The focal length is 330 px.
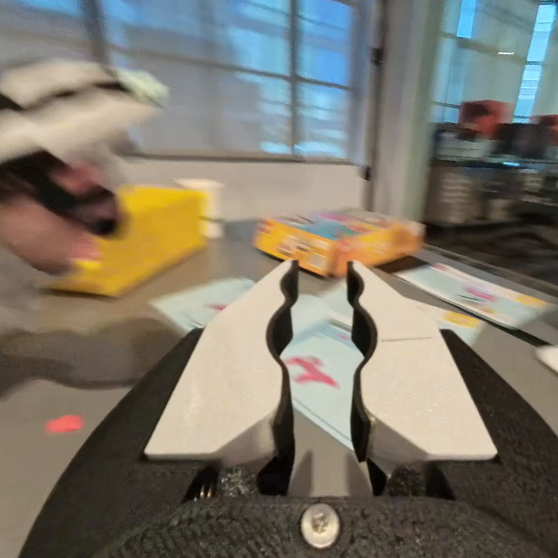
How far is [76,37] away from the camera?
2.510 metres

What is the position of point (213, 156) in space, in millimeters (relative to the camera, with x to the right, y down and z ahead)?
(-529, -1058, 3069)

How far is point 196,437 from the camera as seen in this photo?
68mm

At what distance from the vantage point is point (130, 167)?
9.076 feet

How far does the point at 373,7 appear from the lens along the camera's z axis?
123.78 inches

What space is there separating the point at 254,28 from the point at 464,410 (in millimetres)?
3537

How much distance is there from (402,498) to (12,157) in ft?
0.813

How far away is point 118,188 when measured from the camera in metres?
0.251

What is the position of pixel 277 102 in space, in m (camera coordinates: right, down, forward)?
(0.021, -1.603, 3.167)

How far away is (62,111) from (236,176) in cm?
304.8

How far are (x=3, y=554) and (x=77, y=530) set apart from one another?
0.648 feet

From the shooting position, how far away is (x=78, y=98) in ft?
0.726

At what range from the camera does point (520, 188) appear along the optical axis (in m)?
3.854

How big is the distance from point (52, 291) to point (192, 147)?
2.758 meters

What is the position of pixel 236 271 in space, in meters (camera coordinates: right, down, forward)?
(-0.063, -0.011, 0.565)

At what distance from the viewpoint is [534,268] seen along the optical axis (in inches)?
105.28

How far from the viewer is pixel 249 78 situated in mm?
3010
